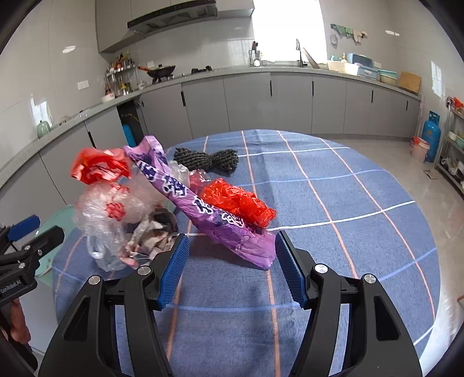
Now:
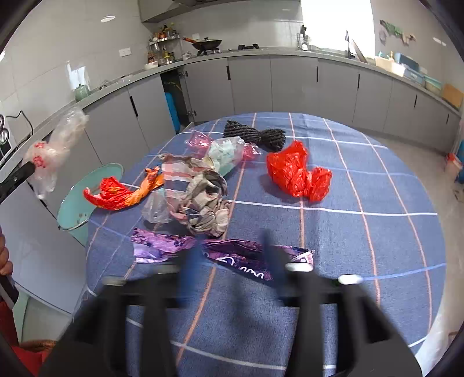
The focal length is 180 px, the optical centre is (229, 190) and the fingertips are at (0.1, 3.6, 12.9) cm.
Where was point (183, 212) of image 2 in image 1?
[133, 257]
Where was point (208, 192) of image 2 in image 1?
[156, 233]
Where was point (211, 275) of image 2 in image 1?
[173, 317]
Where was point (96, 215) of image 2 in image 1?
[57, 261]
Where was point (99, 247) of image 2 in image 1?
[63, 294]
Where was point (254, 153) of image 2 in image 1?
[202, 181]
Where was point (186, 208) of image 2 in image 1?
[135, 253]
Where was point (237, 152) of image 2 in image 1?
[183, 182]
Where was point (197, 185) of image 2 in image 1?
[144, 232]
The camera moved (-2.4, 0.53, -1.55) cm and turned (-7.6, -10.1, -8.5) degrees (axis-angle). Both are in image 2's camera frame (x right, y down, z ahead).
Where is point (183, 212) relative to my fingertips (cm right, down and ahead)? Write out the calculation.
In image 1: (133, 257)
Lens distortion: too large to triangulate
Depth by eye ≈ 18.8 cm
Right of the camera = (x - centre x) * depth / focal length = (183 - 229) * 18.8 / 180 = -4.8 cm
Down from the camera = (y - centre y) * depth / focal length = (212 - 190) * 18.8 / 180 = 2.3 cm
From the fingertips = (right, down, depth) - fingertips = (-4.8, 2.3, 18.8) - (0.1, 3.6, 12.9) = (-4.9, -1.3, 5.9) cm
Would closing now pinch that exact spot? no
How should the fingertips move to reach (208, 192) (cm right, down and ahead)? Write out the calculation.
In image 1: (156, 233)
Lens distortion: too large to triangulate
Depth by eye ≈ 20.8 cm
Right of the camera = (x - centre x) * depth / focal length = (208 - 229) * 20.8 / 180 = -2.4 cm
Down from the camera = (y - centre y) * depth / focal length = (192 - 190) * 20.8 / 180 = 0.2 cm
From the fingertips = (right, down, depth) - fingertips = (-2.4, 0.2, 20.8) - (0.1, 3.6, 12.9) = (-2.5, -3.4, 7.9) cm
Would closing now pinch that exact spot? no
